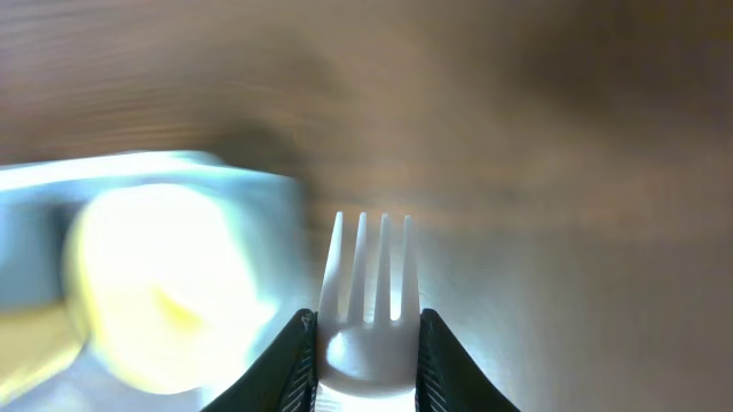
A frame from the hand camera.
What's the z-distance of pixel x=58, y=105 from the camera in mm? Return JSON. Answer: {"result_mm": 338}
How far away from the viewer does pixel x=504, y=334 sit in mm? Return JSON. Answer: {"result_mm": 222}
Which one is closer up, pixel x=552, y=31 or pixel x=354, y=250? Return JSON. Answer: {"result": "pixel x=552, y=31"}
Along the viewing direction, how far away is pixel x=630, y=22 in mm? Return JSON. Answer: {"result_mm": 192}
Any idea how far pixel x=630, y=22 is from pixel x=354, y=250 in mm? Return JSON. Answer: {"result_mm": 200}
